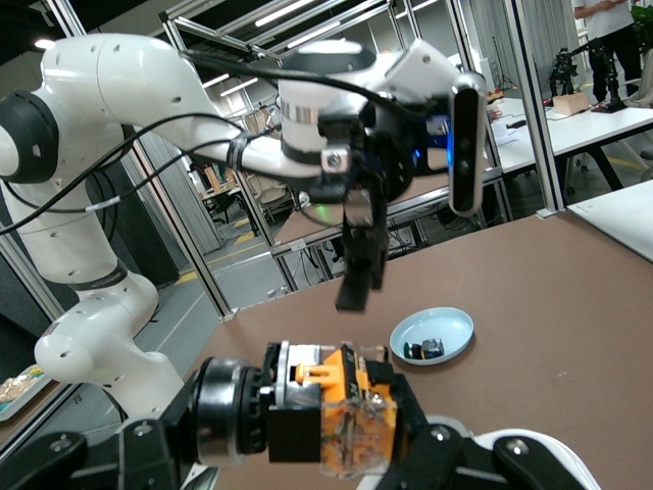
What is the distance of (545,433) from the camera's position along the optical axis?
57.3cm

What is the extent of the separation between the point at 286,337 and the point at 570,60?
89.81 inches

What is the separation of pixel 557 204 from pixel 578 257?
0.296m

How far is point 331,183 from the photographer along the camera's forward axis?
304 millimetres

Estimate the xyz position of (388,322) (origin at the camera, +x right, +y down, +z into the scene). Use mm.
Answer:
(150, 191, 1001)

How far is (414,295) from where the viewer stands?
3.497ft

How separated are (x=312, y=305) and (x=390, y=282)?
0.835 feet

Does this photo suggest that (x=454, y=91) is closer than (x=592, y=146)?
Yes

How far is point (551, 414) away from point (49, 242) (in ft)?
2.652

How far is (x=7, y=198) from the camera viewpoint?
552 millimetres

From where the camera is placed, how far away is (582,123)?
2022mm

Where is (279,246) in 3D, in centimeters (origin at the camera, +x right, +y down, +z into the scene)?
(-25.8, -0.1, 204.0)

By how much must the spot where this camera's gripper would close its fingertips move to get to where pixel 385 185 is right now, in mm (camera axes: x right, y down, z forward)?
(54, -107, 142)

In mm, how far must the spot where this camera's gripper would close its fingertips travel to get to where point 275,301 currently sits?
1241

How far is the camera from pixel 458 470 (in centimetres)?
10.3

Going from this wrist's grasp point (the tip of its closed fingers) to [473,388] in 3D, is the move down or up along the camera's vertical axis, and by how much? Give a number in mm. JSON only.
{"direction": "down", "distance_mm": 193}

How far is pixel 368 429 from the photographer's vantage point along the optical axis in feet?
0.404

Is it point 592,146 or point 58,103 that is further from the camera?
point 592,146

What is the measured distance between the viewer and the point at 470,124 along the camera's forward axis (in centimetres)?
25.8

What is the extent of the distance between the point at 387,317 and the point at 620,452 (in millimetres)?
563

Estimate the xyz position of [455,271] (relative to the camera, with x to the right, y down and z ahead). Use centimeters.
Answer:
(35.4, 6.8, 110.6)

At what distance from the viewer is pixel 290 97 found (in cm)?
33.8

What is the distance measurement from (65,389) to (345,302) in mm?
1519

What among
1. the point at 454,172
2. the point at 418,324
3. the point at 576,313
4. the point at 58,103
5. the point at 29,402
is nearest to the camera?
the point at 454,172

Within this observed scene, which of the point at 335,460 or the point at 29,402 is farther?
the point at 29,402

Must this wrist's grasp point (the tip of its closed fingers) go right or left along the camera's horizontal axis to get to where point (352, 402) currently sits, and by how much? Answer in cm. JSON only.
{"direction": "right", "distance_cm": 1.8}

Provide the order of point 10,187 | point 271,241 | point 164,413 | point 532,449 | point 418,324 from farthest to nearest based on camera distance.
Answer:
point 271,241 → point 418,324 → point 10,187 → point 164,413 → point 532,449
